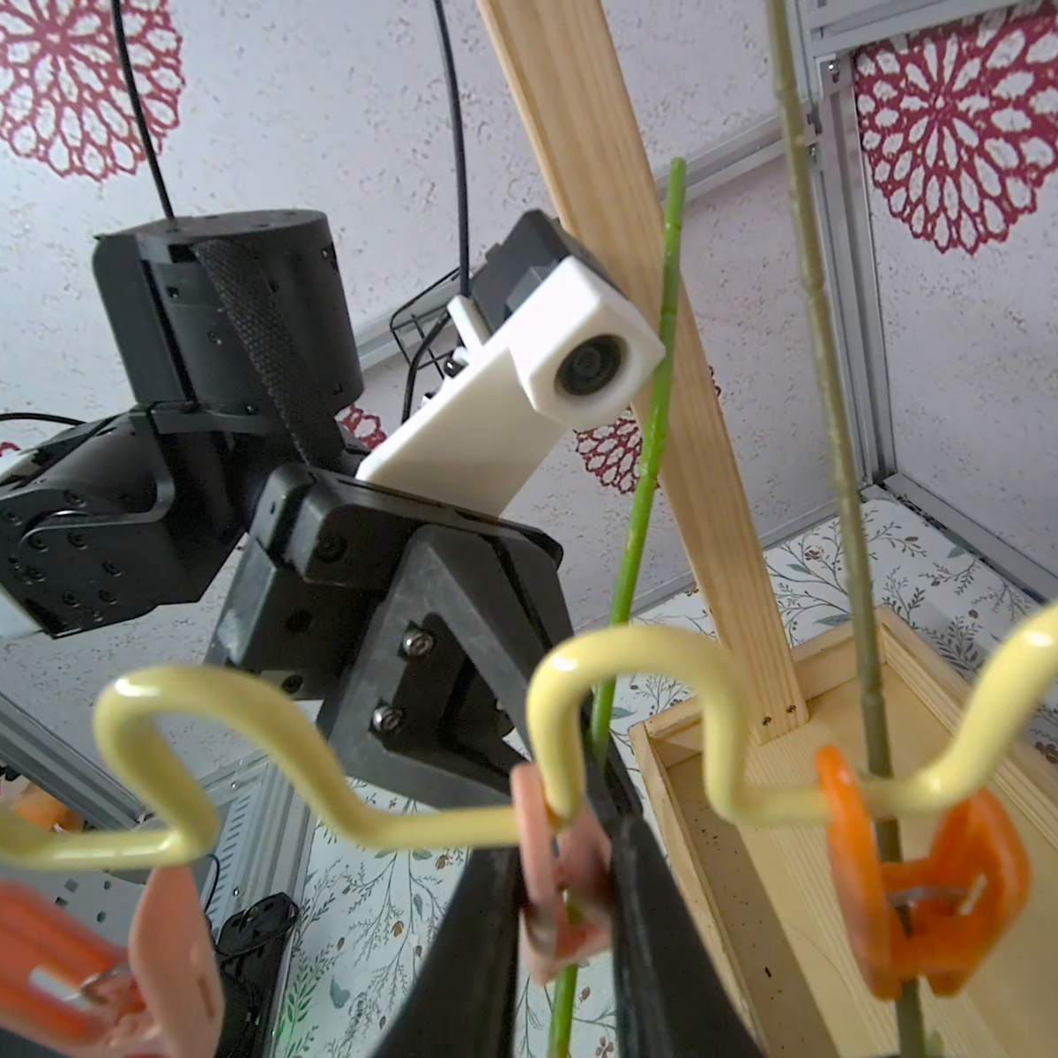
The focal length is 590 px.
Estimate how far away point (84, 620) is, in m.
0.210
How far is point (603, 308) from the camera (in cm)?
13.7
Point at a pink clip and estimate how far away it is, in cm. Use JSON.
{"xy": [569, 861], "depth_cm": 8.1}
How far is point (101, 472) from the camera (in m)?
0.203
